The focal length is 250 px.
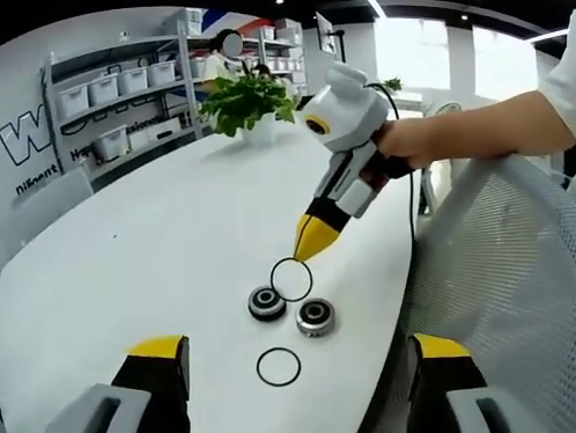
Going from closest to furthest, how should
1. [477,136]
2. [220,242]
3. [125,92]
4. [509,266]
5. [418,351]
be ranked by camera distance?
[418,351]
[509,266]
[477,136]
[220,242]
[125,92]

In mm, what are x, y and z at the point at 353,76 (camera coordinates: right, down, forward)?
(57, -130, 194)

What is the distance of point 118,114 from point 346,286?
2.873 m

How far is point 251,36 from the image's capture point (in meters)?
3.027

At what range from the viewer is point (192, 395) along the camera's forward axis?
18.3cm

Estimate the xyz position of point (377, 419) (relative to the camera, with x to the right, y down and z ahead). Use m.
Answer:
(0.075, 0.180, 0.150)

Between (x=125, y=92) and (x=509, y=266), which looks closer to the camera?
(x=509, y=266)

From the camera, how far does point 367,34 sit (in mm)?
4118

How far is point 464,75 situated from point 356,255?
5.680m

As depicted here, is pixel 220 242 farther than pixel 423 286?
Yes

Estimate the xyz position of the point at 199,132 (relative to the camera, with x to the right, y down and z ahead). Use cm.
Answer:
(-97.7, -91.6, 244.8)

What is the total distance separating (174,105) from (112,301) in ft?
9.505

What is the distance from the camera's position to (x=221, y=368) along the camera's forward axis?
21.1cm

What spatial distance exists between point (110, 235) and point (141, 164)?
2250 millimetres

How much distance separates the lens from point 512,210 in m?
0.168

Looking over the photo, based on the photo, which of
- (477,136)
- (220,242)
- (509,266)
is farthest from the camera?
(220,242)

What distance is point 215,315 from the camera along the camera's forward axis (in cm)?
27.4

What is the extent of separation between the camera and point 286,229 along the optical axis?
414 mm

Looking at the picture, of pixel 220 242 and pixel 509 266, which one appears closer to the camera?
pixel 509 266

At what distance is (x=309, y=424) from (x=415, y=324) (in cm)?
16.2

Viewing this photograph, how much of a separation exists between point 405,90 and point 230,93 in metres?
4.983

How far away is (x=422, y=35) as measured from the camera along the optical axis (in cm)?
354.7

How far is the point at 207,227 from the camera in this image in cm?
45.5
